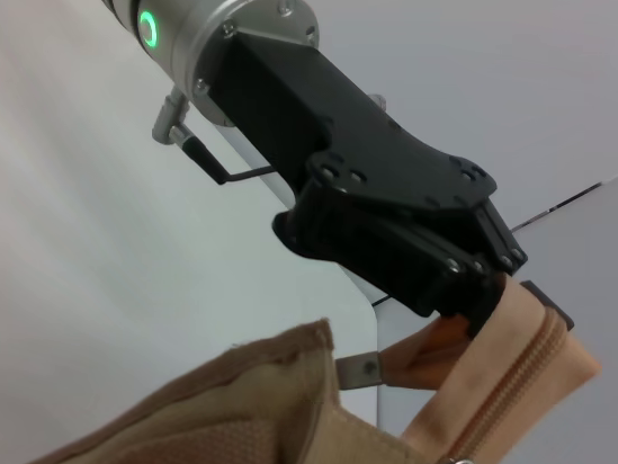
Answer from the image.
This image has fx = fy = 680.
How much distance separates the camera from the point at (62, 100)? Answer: Roughly 0.501 metres.
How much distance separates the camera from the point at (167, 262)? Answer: Roughly 0.508 metres.
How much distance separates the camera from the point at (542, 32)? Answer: Roughly 0.615 metres.
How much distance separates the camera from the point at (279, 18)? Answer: Roughly 0.224 metres.
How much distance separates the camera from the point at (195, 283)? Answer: Roughly 0.525 metres.
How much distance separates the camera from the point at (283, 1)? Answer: Roughly 0.221 metres.
